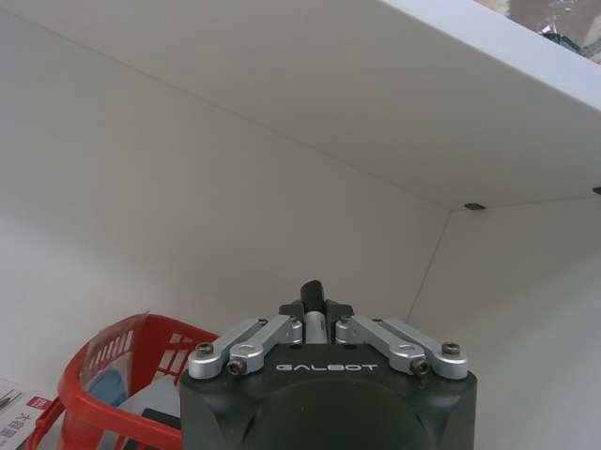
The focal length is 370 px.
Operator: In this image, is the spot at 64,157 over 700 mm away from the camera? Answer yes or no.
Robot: No
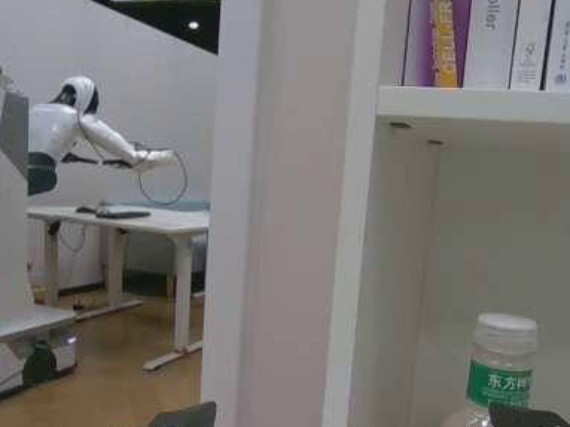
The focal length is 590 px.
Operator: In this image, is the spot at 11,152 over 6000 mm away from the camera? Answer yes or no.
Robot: No
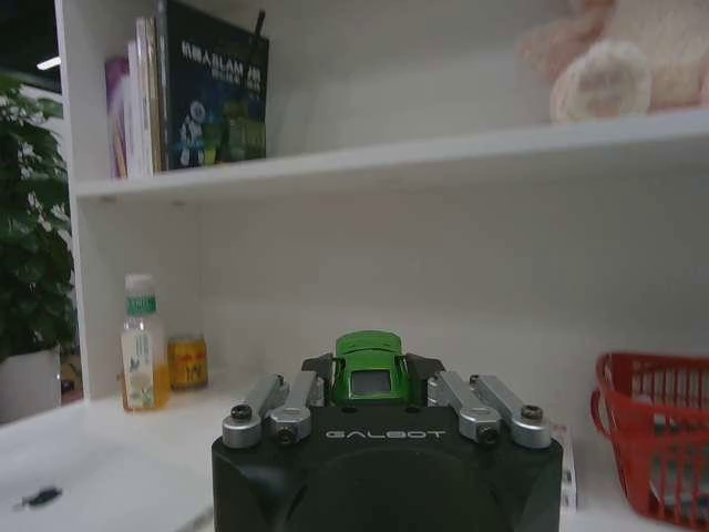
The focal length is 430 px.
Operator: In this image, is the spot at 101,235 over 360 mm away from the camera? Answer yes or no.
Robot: Yes
